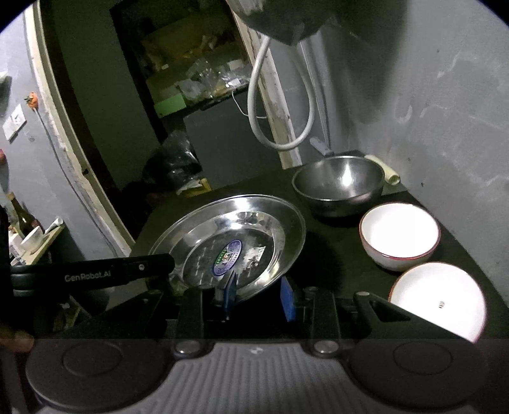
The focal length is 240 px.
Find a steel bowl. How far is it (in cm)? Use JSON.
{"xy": [253, 235], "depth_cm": 22.7}
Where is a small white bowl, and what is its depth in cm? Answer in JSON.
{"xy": [439, 292], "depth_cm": 14.6}
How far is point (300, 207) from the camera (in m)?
0.353
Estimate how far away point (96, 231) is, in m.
0.810
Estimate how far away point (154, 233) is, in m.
0.424
